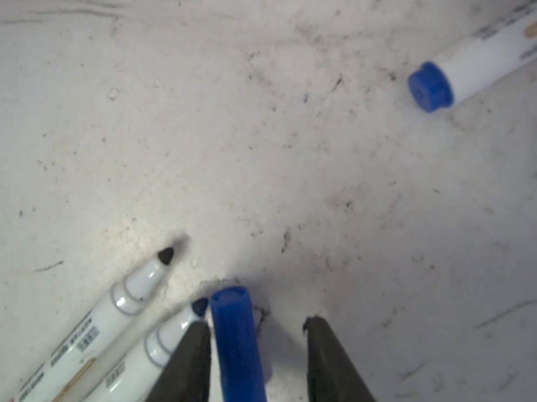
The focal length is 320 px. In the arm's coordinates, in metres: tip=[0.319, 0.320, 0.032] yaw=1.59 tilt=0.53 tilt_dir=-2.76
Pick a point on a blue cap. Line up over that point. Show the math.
Blue cap: pixel (237, 360)
Where the gripper would land: (253, 328)
Offset right in the picture ≈ -0.005 m
Offset up in the picture ≈ -0.009 m
Picture right, in the arm's axes = (cos(yaw), sin(yaw)) = (cos(1.59), sin(1.59)) = (-0.019, 1.000)
Picture up, in the arm's axes = (-sin(yaw), cos(yaw)) = (-1.000, -0.019)
Move = offset right × picture right + offset up × picture up = -0.005 × (-0.019, 1.000) + (-0.009) × (-1.000, -0.019) = (0.009, -0.005) m
Target = tip + move = (0.319, 0.320) + (0.009, -0.005) = (0.328, 0.315) m
Length of the move = √(0.009² + (-0.005)²) = 0.010 m
Lined up already (within 0.02 m)? 0.010 < 0.02, so yes
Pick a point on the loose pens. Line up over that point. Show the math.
Loose pens: pixel (121, 301)
Where the gripper would land: (253, 328)
Offset right in the picture ≈ -0.044 m
Offset up in the picture ≈ 0.006 m
Picture right, in the arm's axes = (cos(yaw), sin(yaw)) = (cos(1.59), sin(1.59)) = (-0.019, 1.000)
Picture up, in the arm's axes = (-sin(yaw), cos(yaw)) = (-1.000, -0.019)
Move = offset right × picture right + offset up × picture up = -0.044 × (-0.019, 1.000) + 0.006 × (-1.000, -0.019) = (-0.005, -0.044) m
Target = tip + move = (0.319, 0.320) + (-0.005, -0.044) = (0.314, 0.276) m
Length of the move = √((-0.005)² + (-0.044)²) = 0.044 m
Lined up already (within 0.02 m)? 0.044 ≥ 0.02, so no
